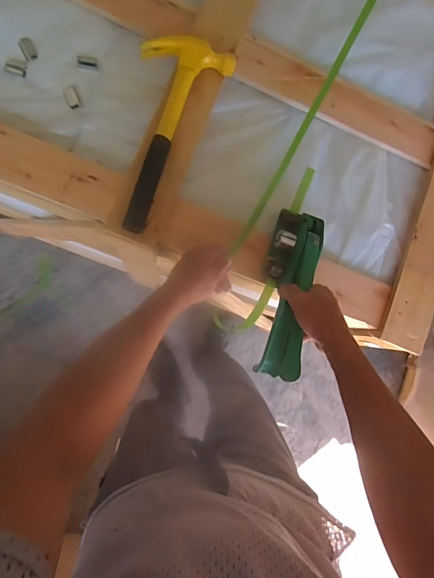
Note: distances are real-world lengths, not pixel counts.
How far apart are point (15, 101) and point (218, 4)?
1.213 feet

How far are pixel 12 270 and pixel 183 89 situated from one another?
1041 mm

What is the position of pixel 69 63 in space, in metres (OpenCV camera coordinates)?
(-0.241, -0.369, 0.596)

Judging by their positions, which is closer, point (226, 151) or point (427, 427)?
point (226, 151)

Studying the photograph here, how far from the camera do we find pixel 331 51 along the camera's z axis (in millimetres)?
661

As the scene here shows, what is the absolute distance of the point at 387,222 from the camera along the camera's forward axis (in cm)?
63.8

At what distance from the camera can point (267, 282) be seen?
58.5 centimetres

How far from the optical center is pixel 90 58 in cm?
60.4

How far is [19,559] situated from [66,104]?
600 mm

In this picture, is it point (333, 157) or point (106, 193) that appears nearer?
point (106, 193)

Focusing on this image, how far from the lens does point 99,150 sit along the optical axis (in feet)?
1.913

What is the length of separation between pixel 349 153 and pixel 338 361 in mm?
399

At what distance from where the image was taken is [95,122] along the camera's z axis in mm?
593

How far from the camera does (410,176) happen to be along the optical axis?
679mm

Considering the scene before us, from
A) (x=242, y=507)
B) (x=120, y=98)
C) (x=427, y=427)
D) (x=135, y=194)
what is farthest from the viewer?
(x=427, y=427)

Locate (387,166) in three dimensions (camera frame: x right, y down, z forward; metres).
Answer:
(0.310, -0.223, 0.665)

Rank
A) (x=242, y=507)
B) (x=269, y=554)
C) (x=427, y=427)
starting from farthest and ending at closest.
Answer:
(x=427, y=427)
(x=242, y=507)
(x=269, y=554)

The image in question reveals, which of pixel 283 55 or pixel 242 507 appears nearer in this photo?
pixel 242 507

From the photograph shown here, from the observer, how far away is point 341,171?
25.49 inches

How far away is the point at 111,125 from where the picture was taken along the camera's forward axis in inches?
23.42

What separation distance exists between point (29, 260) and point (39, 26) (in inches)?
34.71

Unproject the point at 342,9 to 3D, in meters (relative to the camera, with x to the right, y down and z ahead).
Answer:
(0.236, -0.524, 0.685)

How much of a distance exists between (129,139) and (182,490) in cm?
52.0
